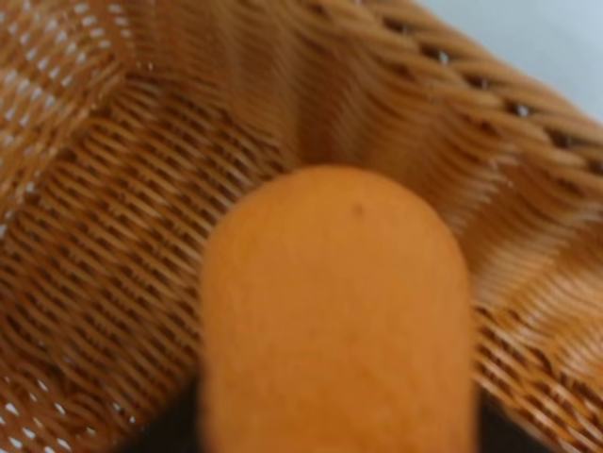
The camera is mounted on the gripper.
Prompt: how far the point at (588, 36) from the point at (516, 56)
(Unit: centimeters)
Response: 2.5

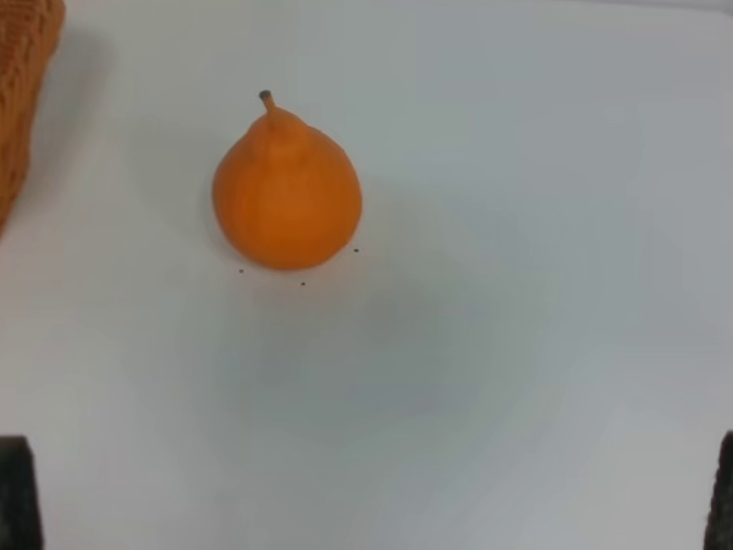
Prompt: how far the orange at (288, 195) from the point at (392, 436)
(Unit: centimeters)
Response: 13.0

